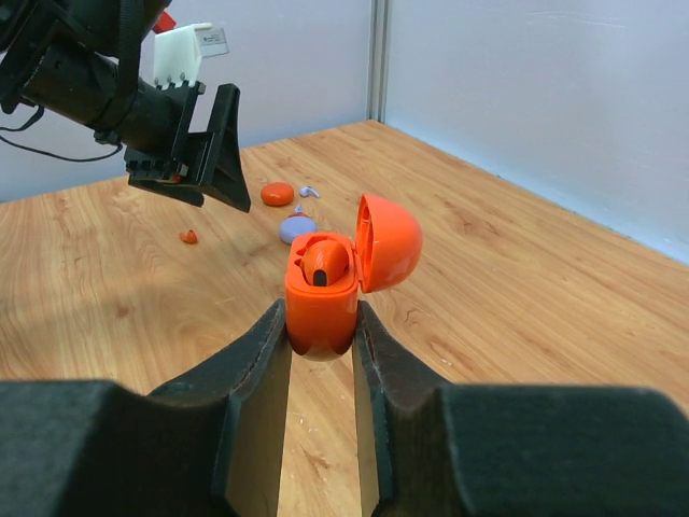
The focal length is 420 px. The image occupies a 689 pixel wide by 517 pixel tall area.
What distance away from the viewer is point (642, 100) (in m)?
0.514

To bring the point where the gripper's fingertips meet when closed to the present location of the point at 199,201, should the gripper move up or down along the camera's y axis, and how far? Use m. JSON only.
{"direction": "up", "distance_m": 0.081}

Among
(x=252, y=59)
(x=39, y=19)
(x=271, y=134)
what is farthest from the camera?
(x=271, y=134)

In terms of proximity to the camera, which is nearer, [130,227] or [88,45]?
[88,45]

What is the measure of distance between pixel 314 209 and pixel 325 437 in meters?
0.353

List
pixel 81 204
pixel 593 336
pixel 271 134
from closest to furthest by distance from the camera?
pixel 593 336 → pixel 81 204 → pixel 271 134

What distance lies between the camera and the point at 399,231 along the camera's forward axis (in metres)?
0.112

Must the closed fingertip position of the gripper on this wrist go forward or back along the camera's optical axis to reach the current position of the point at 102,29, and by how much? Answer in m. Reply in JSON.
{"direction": "forward", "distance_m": 0.136}

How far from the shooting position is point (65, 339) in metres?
0.404

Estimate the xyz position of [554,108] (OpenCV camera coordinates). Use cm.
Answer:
(31.4, -21.7, 61.1)

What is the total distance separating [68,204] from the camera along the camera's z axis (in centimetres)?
61.7

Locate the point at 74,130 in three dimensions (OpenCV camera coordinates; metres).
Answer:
(-0.418, -0.196, 0.649)

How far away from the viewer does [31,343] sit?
0.399 meters

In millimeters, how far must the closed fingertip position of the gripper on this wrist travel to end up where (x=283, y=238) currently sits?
391

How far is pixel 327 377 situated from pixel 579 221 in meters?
0.441

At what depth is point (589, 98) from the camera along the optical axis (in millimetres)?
566

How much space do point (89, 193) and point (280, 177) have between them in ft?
0.972

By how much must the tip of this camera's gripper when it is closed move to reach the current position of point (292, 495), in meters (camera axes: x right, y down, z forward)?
(-0.028, 0.148, 0.141)

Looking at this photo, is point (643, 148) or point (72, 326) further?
point (643, 148)

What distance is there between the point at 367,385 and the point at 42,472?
0.059m

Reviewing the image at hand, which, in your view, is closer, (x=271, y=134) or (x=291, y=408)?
(x=291, y=408)

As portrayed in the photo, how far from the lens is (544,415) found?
1.28 inches

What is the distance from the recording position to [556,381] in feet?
1.202

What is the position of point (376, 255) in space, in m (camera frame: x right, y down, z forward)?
(0.009, 0.000, 0.105)

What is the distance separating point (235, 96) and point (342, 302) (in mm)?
325

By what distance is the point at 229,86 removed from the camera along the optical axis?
37.2 cm

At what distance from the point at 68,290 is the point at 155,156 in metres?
0.208
